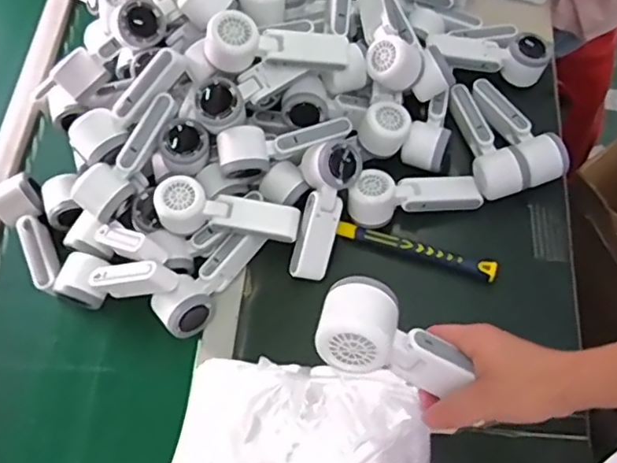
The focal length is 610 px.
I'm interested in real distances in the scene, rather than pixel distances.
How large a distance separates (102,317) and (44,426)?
5.35 inches

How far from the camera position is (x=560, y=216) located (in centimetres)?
75.7

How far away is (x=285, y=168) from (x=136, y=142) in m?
0.18

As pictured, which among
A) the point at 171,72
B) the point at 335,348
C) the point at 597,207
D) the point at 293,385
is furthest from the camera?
the point at 597,207

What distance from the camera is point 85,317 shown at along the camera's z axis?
0.78 metres

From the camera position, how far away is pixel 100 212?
73.2 centimetres

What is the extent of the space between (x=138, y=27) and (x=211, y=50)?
9.5 centimetres

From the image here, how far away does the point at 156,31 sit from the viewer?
2.478 feet

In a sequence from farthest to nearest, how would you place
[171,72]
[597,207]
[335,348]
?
[597,207] → [171,72] → [335,348]

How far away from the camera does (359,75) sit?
2.475ft

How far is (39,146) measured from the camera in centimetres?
90.1

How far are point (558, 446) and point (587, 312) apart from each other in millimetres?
394

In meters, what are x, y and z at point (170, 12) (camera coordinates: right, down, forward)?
(-0.172, -0.274, 0.767)

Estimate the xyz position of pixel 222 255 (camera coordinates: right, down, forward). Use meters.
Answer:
(-0.102, 0.028, 0.734)

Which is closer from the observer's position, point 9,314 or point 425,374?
point 425,374

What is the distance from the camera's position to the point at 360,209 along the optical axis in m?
0.74

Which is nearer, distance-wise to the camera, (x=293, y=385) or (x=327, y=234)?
(x=293, y=385)

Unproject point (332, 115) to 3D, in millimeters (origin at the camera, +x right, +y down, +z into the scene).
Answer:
(32, -151, 782)

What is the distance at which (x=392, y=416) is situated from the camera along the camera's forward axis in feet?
2.05

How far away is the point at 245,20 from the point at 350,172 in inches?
8.34

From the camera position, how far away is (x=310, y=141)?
2.449 feet

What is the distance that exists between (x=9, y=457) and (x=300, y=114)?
1.694 feet

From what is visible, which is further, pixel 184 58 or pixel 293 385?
pixel 184 58
